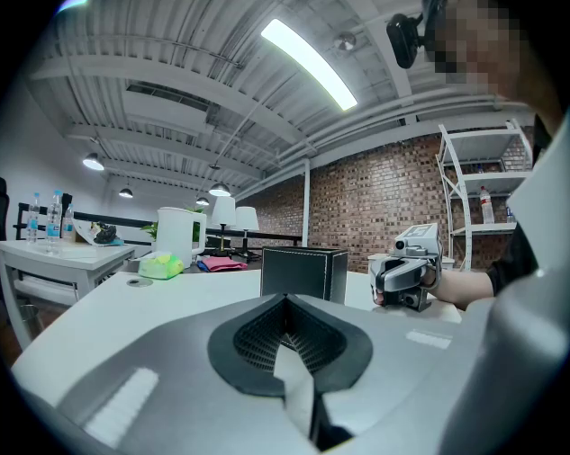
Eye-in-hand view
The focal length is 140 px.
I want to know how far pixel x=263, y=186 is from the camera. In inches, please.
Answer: ~147.8 inches
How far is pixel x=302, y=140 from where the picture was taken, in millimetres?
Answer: ~2116 millimetres
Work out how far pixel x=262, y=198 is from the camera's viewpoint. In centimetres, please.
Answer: ~379.6 centimetres
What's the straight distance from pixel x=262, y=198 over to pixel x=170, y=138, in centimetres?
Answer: ~271.5 centimetres
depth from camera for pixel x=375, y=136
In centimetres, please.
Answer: ~162.3 centimetres
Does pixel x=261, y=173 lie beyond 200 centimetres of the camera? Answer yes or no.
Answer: yes
